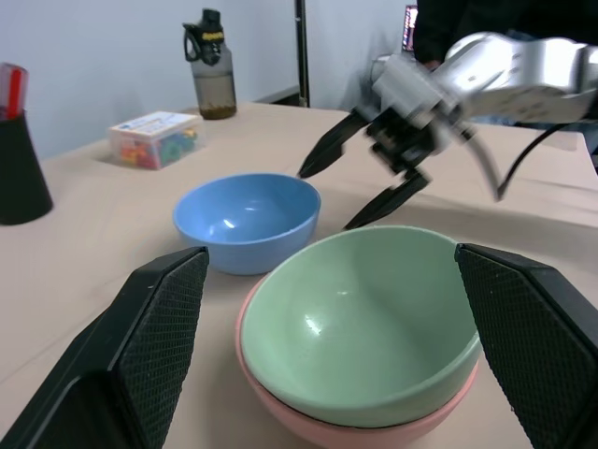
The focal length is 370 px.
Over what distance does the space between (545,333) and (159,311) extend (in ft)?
0.231

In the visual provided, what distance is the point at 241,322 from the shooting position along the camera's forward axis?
0.225m

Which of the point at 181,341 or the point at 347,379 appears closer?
the point at 181,341

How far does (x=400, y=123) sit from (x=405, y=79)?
0.123 feet

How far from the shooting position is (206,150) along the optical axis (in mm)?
666

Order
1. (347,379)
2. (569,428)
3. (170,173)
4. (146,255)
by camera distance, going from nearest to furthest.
(569,428) < (347,379) < (146,255) < (170,173)

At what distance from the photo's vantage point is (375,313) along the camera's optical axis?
267 mm

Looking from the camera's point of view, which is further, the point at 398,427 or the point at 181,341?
the point at 398,427

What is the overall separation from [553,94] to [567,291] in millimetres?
302

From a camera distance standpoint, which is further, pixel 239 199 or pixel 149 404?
pixel 239 199

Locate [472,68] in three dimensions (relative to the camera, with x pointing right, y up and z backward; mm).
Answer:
(141, 130, -301)

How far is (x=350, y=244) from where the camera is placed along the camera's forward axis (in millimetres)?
276

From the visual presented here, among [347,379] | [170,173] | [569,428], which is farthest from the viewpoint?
[170,173]

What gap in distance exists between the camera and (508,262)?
79mm

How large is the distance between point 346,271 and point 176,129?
1.514 feet

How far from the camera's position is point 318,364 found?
240mm

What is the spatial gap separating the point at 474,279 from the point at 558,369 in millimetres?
31

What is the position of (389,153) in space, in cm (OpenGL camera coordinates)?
(7.8, 6.5, -32.8)

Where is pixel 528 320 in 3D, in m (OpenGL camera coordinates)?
(0.044, -0.018, -0.071)

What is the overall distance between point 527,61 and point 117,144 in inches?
23.56

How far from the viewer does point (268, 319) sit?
0.243 m

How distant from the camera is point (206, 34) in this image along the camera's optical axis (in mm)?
725

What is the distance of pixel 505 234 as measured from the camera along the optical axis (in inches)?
15.33
